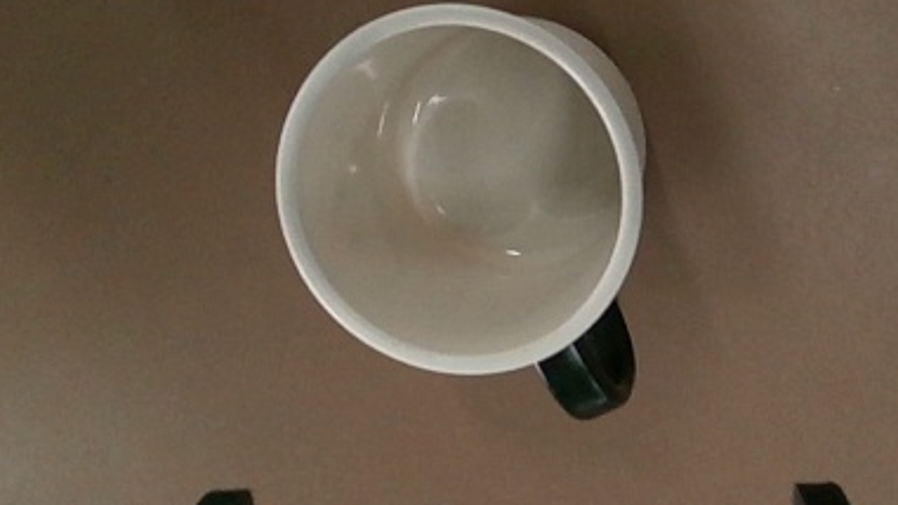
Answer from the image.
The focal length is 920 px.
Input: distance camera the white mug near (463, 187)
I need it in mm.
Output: 322
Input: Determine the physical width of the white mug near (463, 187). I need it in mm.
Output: 101
